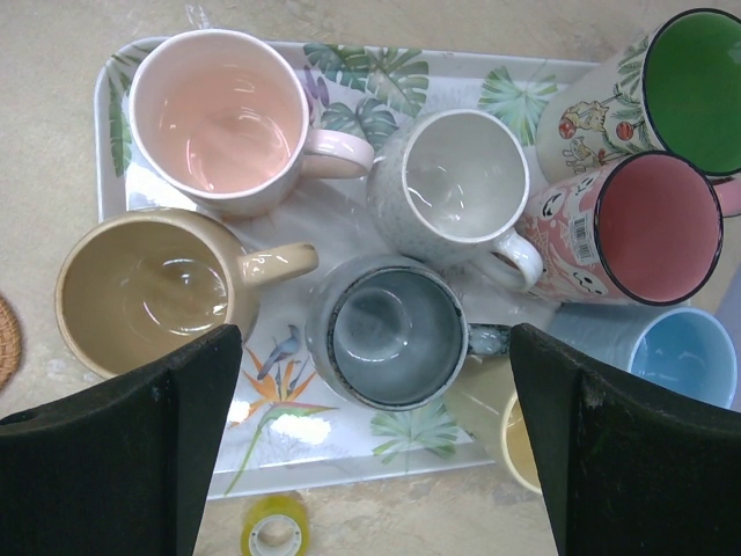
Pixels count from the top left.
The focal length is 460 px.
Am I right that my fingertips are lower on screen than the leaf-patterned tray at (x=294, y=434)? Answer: no
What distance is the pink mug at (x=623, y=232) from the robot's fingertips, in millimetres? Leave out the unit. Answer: 244
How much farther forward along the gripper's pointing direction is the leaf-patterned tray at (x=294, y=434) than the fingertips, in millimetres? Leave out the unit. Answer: 38
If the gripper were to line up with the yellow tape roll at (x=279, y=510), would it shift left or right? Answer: left
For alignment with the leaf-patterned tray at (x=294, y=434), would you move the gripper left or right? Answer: left
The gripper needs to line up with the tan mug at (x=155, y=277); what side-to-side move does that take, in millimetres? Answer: left 138
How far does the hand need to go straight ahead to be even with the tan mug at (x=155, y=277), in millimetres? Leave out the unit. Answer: 100
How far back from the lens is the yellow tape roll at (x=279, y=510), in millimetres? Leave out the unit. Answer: 316
